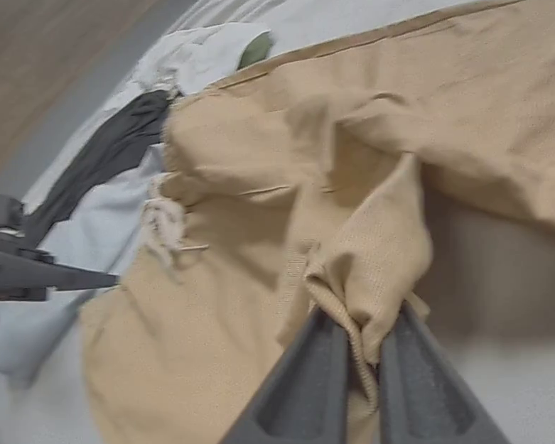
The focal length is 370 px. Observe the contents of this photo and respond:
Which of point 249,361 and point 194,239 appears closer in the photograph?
point 249,361

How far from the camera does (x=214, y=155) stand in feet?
0.832

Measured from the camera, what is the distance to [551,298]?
0.137 m

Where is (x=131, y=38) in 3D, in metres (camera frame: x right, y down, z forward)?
(-0.458, -0.509, 0.993)

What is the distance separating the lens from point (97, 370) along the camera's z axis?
0.991ft

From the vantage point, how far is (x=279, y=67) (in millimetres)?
367

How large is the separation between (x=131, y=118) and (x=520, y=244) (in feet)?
1.704

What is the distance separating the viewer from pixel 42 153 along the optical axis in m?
0.875

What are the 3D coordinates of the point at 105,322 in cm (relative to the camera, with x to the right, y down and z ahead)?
(-15.5, 9.5, 33.8)

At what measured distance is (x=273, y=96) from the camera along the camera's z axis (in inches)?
12.97

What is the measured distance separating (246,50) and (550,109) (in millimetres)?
403

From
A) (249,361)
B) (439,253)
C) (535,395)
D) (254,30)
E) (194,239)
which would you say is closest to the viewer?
(535,395)

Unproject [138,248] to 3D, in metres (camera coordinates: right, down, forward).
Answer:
(-0.142, 0.031, 0.388)

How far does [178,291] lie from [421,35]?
0.296 metres

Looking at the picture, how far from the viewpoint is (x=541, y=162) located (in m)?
0.158

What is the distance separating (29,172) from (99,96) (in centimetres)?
27.3

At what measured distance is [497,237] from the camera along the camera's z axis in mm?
166

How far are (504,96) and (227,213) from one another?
0.679 feet

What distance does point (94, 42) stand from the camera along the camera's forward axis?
890 mm

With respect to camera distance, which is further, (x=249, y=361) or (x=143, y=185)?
(x=143, y=185)

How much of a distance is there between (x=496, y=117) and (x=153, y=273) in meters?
0.302

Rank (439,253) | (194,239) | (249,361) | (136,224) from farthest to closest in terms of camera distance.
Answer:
(136,224), (194,239), (249,361), (439,253)

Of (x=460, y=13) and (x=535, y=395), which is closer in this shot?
(x=535, y=395)
